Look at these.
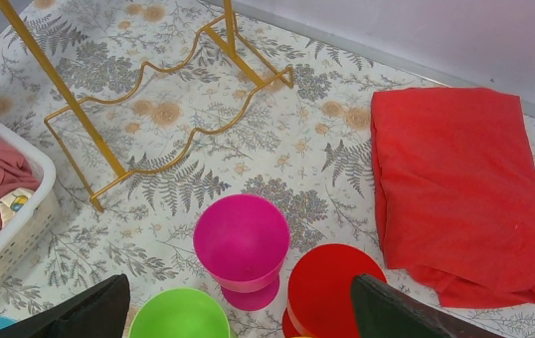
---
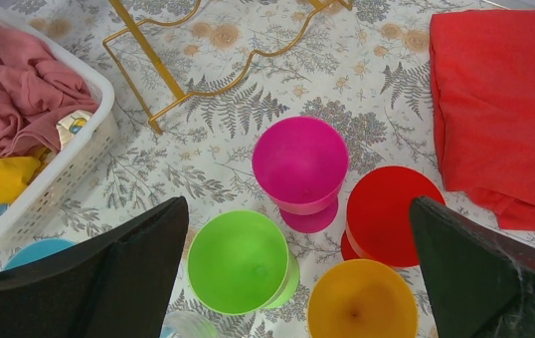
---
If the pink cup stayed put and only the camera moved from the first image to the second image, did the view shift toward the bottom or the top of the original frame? The bottom.
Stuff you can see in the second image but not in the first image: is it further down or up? Down.
